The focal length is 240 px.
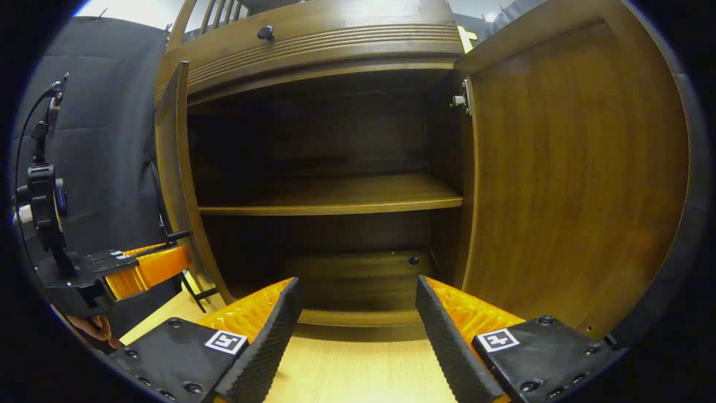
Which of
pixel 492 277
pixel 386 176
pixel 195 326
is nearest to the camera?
pixel 195 326

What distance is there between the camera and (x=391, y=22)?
0.228m

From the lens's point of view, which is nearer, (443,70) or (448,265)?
(443,70)

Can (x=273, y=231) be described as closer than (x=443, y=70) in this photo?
No

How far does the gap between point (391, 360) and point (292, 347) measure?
0.223 metres

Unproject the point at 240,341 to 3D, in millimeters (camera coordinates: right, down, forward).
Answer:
(-45, 63, 68)

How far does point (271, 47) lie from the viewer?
249mm

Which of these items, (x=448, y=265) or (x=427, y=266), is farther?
(x=427, y=266)

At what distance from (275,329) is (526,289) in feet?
0.706

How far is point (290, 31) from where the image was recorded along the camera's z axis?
24.0 cm

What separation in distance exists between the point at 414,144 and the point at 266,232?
561 millimetres

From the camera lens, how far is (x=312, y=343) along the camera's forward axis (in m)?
0.452

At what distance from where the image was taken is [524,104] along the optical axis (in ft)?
0.482

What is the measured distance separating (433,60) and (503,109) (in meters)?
0.139

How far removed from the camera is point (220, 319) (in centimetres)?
8.8

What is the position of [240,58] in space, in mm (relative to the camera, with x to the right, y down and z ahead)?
(-176, -235, 255)

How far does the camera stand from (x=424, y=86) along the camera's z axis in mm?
435

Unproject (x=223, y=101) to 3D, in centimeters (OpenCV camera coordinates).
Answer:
(-24.6, -20.0, 34.3)

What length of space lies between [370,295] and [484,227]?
0.352 meters

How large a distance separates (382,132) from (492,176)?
42.7 cm

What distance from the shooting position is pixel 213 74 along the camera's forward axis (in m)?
0.264

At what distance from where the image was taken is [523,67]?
12.9cm

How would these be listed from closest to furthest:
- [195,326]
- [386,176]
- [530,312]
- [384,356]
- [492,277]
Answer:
[195,326] < [530,312] < [492,277] < [384,356] < [386,176]
